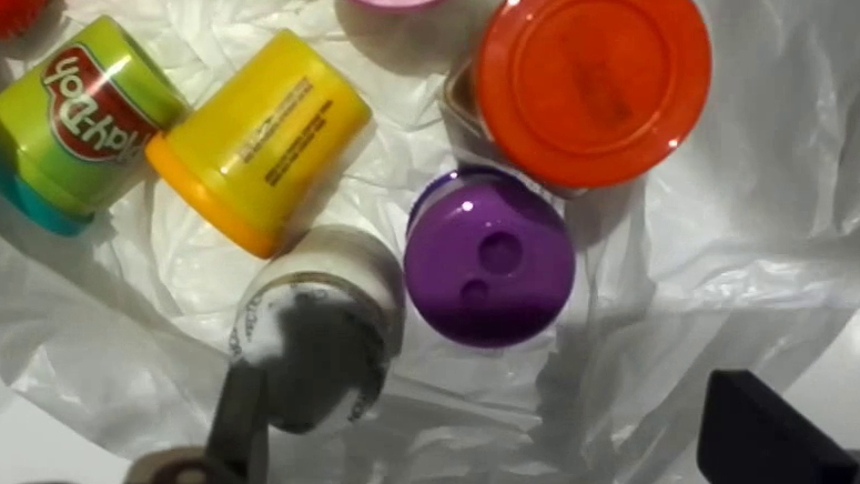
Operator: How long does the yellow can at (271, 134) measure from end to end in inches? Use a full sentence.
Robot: Lengthwise, the yellow can at (271, 134) comes in at around 2.2 in.
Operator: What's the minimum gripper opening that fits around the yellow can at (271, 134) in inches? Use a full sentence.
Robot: The breadth of the yellow can at (271, 134) is about 1.6 in.
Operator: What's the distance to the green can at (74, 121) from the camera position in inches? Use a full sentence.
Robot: From the lens, the green can at (74, 121) is about 9.3 in away.
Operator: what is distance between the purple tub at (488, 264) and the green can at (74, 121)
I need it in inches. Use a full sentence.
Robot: A straight line from the purple tub to the green can at (74, 121) would be 4.9 in long.
